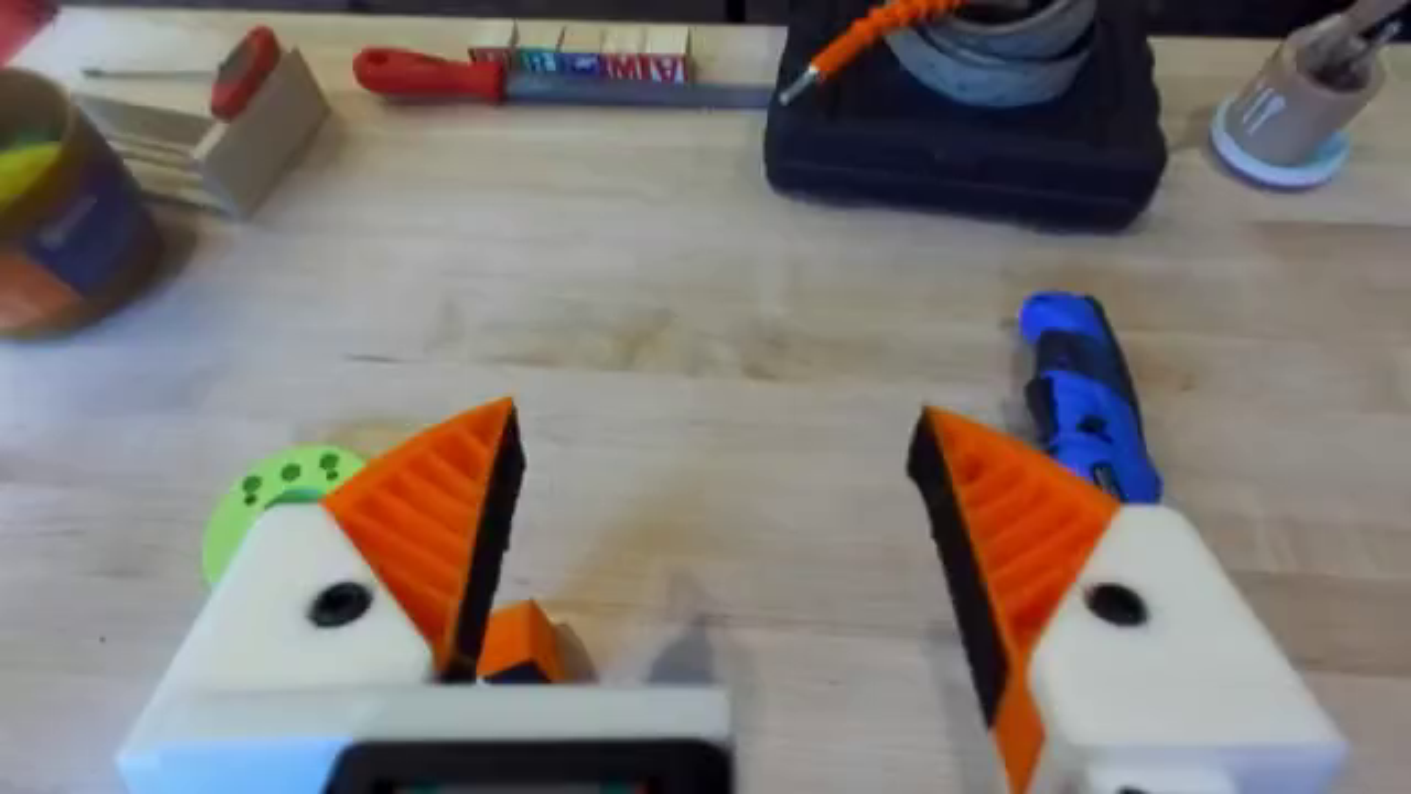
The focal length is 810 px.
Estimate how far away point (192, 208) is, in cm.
53.7
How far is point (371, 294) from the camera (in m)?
0.495
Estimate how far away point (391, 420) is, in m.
0.449
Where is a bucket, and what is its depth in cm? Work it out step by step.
Pixel: (80, 241)
Endpoints: (80, 113), (80, 325)
Size in pixels = 325 - 113 = 212 px
Physical size: about 12.1 cm
Depth = focal length * physical size / size in pixels = 810 * 12.1 / 212 = 46.2 cm
